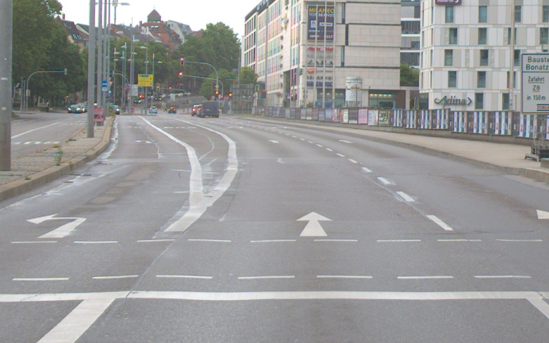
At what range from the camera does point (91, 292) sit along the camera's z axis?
45.2 ft

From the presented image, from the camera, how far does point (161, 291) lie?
535 inches

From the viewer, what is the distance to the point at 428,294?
1339 cm

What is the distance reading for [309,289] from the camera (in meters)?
13.7

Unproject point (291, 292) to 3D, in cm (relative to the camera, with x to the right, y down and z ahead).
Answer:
(14, 99, 1363)

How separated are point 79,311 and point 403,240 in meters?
6.93

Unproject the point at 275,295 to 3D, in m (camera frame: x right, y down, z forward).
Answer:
(0.01, 0.99, 13.35)

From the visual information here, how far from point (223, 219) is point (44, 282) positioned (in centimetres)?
803

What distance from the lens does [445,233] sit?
767 inches

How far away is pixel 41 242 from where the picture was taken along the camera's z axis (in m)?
18.9

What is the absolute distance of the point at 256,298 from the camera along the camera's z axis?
13251mm

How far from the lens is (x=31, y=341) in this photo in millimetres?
10988

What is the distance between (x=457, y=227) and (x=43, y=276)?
23.5 ft

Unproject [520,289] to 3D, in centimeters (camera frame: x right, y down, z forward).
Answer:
(206, 98, 1383)

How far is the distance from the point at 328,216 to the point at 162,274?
8.51 metres

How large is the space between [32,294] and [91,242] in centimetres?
498

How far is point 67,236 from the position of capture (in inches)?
769
